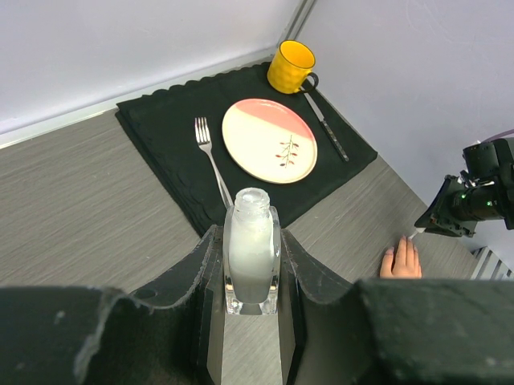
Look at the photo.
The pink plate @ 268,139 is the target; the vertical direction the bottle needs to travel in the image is up.
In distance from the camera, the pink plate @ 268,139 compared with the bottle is farther.
